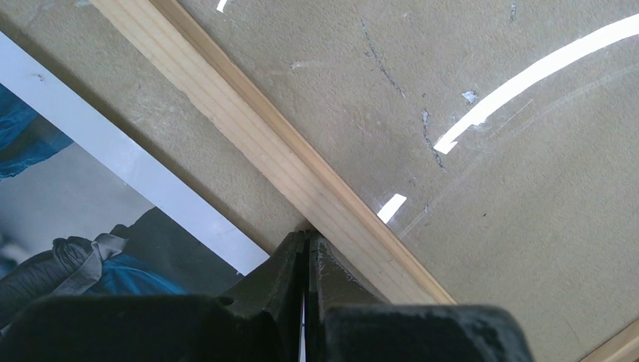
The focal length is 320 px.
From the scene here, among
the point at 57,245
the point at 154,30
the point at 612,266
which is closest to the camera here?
the point at 154,30

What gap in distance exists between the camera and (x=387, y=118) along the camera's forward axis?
14.0cm

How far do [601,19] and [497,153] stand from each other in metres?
0.07

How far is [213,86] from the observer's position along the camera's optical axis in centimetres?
12.1

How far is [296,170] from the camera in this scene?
0.427 feet

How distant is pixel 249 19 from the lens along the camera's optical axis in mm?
126

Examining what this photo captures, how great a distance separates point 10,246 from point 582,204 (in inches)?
10.56

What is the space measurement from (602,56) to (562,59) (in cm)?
1.8

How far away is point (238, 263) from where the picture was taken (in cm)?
14.8

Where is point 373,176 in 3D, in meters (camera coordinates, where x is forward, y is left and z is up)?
(0.146, -0.022, 0.004)

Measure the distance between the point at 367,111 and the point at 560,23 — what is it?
9.0 centimetres

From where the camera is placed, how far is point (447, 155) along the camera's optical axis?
0.481ft

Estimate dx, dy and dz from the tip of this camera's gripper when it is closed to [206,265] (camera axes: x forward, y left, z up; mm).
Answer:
(0, 47, -13)

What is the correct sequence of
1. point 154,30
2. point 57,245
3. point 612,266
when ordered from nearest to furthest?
point 154,30
point 57,245
point 612,266

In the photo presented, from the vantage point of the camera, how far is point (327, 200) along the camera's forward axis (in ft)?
0.44

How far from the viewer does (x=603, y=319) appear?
0.18m

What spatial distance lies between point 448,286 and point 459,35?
0.12 metres

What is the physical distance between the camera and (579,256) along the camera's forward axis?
16.7 cm

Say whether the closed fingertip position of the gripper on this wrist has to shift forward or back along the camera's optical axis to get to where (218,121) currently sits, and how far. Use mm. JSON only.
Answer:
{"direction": "back", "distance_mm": 23}

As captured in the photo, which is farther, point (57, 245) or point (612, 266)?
point (612, 266)

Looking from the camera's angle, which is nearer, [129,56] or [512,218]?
[129,56]

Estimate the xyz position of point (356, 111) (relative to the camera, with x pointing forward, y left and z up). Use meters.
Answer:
(0.138, -0.014, 0.031)

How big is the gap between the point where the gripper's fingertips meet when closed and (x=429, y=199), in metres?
0.06

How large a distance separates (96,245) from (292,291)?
0.11 meters

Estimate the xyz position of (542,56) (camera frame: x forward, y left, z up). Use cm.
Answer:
(13.9, -9.5, 5.5)

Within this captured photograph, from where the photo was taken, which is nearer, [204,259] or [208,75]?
[208,75]

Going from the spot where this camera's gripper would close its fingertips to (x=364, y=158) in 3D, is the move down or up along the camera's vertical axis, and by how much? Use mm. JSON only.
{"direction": "up", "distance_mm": 36}
